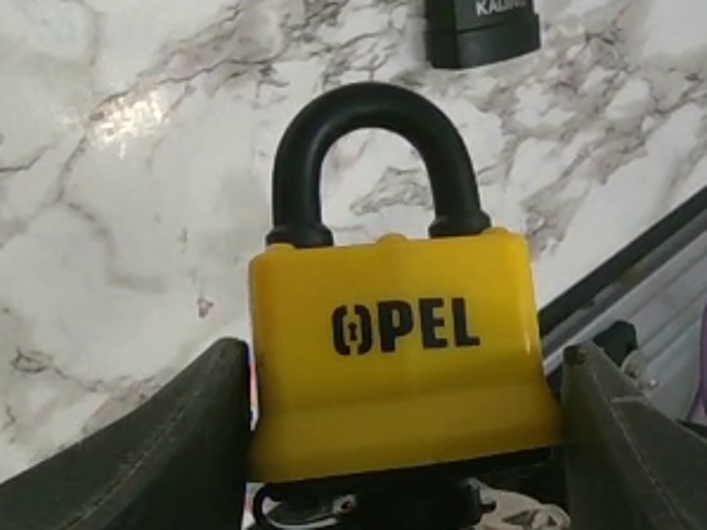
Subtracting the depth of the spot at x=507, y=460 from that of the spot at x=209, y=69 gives 21 centimeters.
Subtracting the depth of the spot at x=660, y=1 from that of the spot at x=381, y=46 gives -13 centimeters.
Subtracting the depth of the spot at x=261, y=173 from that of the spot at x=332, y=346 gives -24 centimeters.
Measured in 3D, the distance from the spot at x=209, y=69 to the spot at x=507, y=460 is 25 centimeters.
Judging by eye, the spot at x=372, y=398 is 13 centimeters from the camera.
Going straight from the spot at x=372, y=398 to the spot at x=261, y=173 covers 25 centimeters.
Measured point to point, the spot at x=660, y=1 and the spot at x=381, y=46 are 22 centimeters apart.
